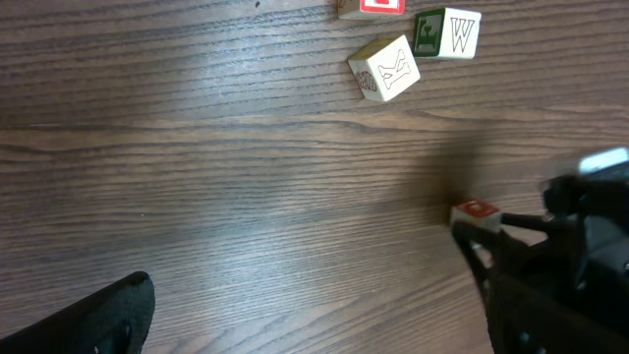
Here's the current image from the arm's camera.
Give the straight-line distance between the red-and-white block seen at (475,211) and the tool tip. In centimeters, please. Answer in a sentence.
The straight-line distance between the gripper tips and the red-and-white block seen at (475,211) is 23.1cm.
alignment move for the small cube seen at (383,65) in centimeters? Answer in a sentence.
Pointing the fingers straight at the small cube seen at (383,65) calls for a shift of 4.2cm to the right and 4.8cm up.
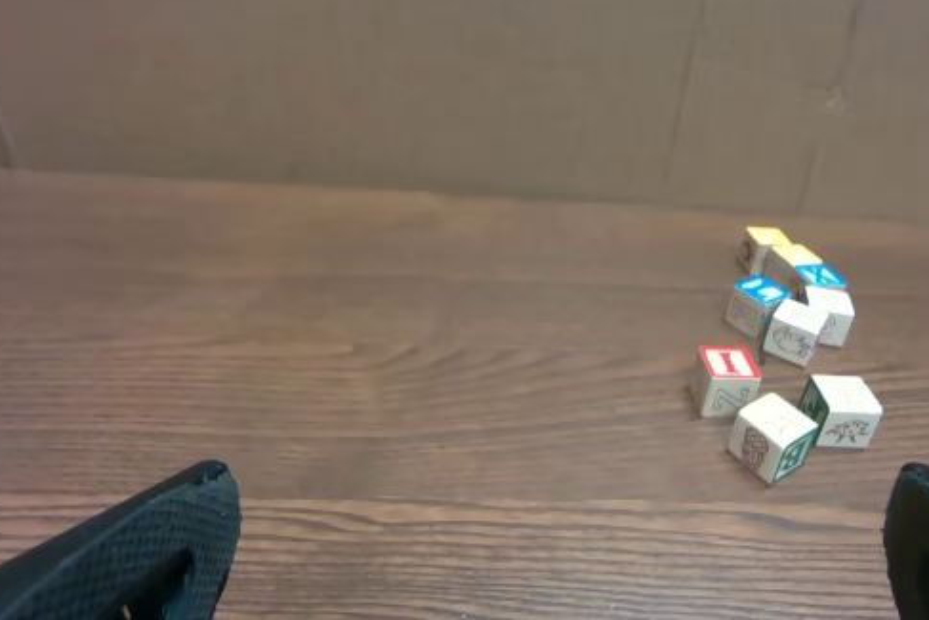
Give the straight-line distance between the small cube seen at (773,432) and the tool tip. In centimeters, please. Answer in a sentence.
The straight-line distance between the gripper tips and the small cube seen at (773,432) is 25.0cm.
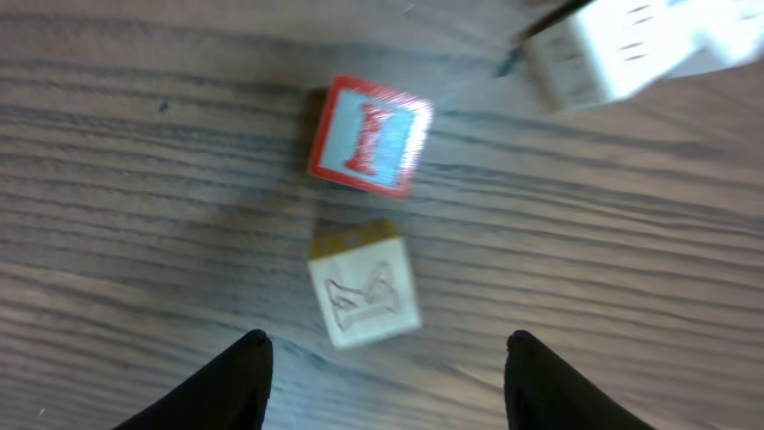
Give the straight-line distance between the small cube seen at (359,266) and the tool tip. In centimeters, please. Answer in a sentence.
The straight-line distance between the gripper tips and the small cube seen at (359,266) is 2.9cm.
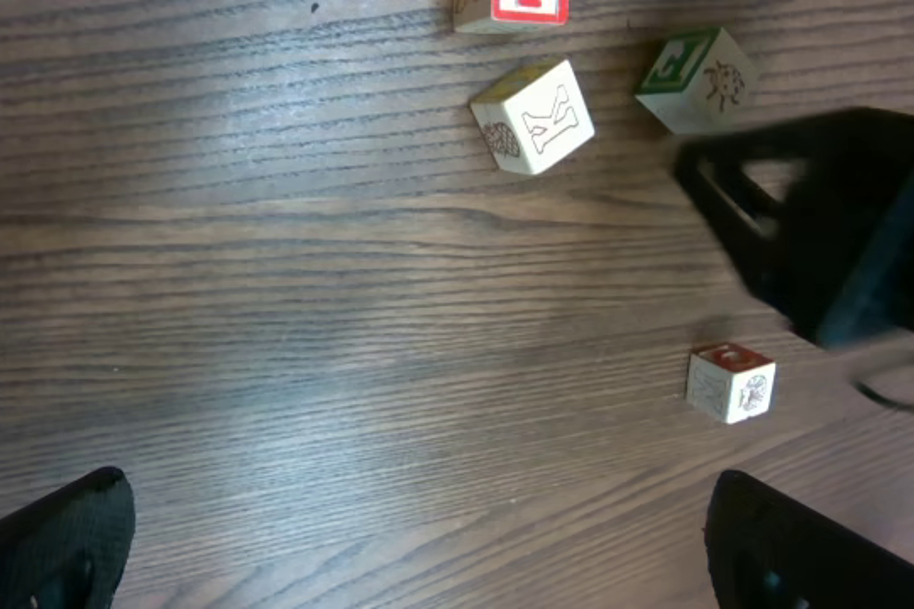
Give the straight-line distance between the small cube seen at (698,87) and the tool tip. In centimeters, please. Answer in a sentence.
The straight-line distance between the gripper tips and the small cube seen at (698,87) is 20.6cm.
